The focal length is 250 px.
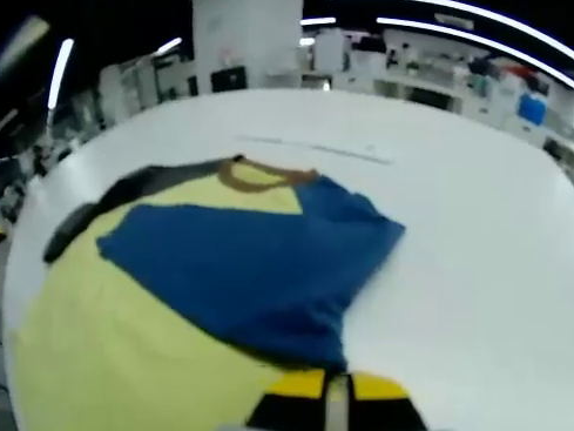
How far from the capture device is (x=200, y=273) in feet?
0.587

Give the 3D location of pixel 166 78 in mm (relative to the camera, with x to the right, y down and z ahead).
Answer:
(-2825, -3155, 4459)

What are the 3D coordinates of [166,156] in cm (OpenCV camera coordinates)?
(-24.1, -12.2, 43.9)

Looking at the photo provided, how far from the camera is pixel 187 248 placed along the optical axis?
0.671 feet

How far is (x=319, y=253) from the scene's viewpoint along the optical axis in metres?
0.179

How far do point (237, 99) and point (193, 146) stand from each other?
557mm

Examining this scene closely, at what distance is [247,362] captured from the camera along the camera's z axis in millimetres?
122

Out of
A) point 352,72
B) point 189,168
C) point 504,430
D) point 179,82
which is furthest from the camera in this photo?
point 179,82

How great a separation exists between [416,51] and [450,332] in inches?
251.33

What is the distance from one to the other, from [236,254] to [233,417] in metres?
0.120

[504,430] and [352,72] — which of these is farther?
[352,72]

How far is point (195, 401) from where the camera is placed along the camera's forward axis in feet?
0.341

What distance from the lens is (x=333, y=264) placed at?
167 mm

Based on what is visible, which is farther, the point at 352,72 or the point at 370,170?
the point at 352,72

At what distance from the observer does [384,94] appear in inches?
83.56

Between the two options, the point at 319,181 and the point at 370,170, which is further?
the point at 370,170

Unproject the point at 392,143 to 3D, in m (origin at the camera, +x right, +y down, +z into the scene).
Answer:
(0.172, -0.127, 0.380)

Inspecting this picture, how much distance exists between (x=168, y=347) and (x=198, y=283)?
5.3 cm

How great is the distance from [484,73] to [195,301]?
6.185 m

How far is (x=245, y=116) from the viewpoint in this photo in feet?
1.983

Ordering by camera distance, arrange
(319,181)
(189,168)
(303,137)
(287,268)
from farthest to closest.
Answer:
(303,137), (189,168), (319,181), (287,268)

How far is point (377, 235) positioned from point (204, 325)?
14.5 cm

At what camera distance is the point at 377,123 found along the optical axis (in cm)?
48.2
